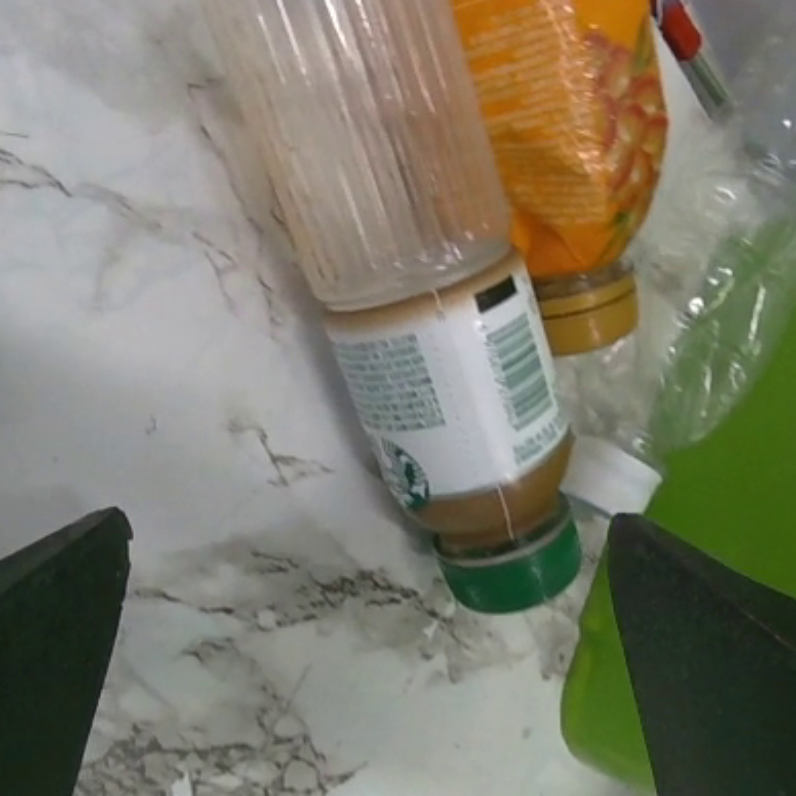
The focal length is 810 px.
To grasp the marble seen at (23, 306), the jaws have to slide left.
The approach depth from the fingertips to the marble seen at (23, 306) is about 0.05 m.
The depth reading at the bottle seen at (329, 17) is 0.16 m.
